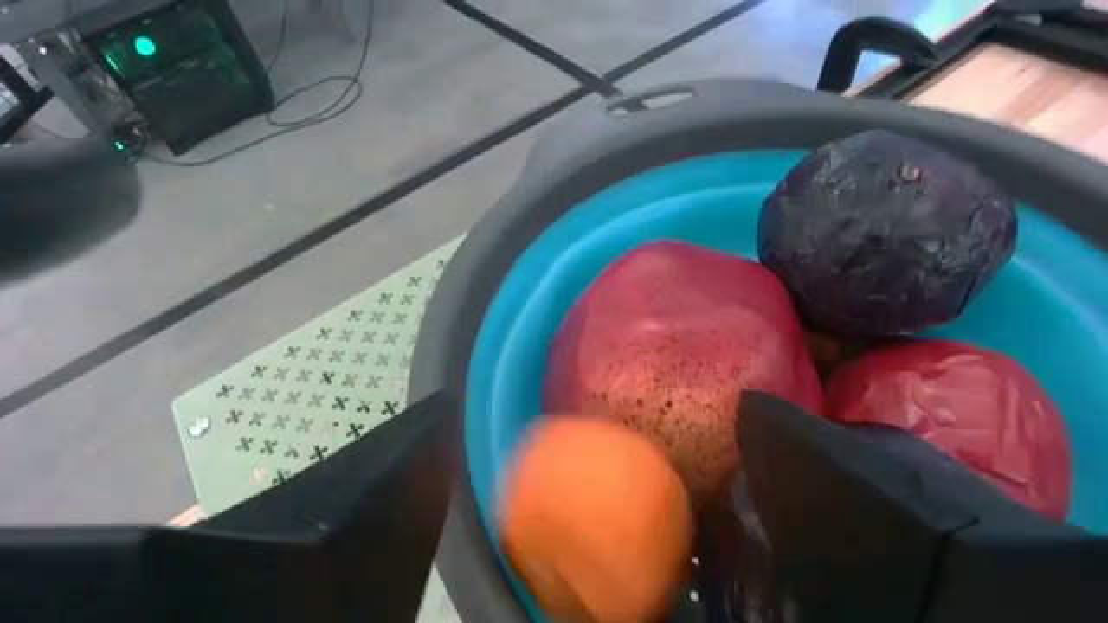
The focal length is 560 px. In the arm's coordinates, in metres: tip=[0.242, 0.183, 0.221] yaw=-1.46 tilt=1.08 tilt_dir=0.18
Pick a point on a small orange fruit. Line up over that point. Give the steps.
Small orange fruit: pixel (594, 499)
Going straight down, the gripper lands at: (614, 451)
Offset right in the picture ~ -0.005 m
Offset up in the picture ~ -0.009 m
Picture right, in the arm's axes = (cos(yaw), sin(yaw)) = (cos(-1.46), sin(-1.46)) = (0.111, -0.994)
Picture up, in the arm's axes = (-sin(yaw), cos(yaw)) = (0.994, 0.111)
Move = offset right * picture right + offset up * picture up = -0.005 * (0.111, -0.994) + (-0.009) * (0.994, 0.111) = (-0.010, 0.004) m
Target = tip + move = (0.242, 0.183) + (-0.010, 0.004) = (0.232, 0.187) m
Distance to move = sqrt((-0.010)**2 + 0.004**2) = 0.011 m
Lined up before moving (within 0.02 m)? 0.011 < 0.02, so yes
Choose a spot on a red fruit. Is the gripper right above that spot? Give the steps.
Red fruit: pixel (944, 390)
Going straight down, the gripper lands at: (614, 451)
Offset right in the picture ~ 0.085 m
Offset up in the picture ~ 0.023 m
Picture right, in the arm's axes = (cos(yaw), sin(yaw)) = (cos(-1.46), sin(-1.46)) = (0.111, -0.994)
Picture up, in the arm's axes = (-sin(yaw), cos(yaw)) = (0.994, 0.111)
Move = offset right * picture right + offset up * picture up = 0.085 * (0.111, -0.994) + 0.023 * (0.994, 0.111) = (0.032, -0.082) m
Target = tip + move = (0.242, 0.183) + (0.032, -0.082) = (0.274, 0.101) m
Distance to move = sqrt(0.032**2 + (-0.082)**2) = 0.088 m
Lined up (within 0.02 m)? 0.088 >= 0.02, so no
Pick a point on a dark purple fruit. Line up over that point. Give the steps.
Dark purple fruit: pixel (887, 222)
Going straight down, the gripper lands at: (614, 451)
Offset right in the picture ~ 0.078 m
Offset up in the picture ~ 0.061 m
Picture right, in the arm's axes = (cos(yaw), sin(yaw)) = (cos(-1.46), sin(-1.46)) = (0.111, -0.994)
Picture up, in the arm's axes = (-sin(yaw), cos(yaw)) = (0.994, 0.111)
Move = offset right * picture right + offset up * picture up = 0.078 * (0.111, -0.994) + 0.061 * (0.994, 0.111) = (0.069, -0.071) m
Target = tip + move = (0.242, 0.183) + (0.069, -0.071) = (0.311, 0.112) m
Distance to move = sqrt(0.069**2 + (-0.071)**2) = 0.099 m
Lined up before moving (within 0.02 m)? 0.099 >= 0.02, so no
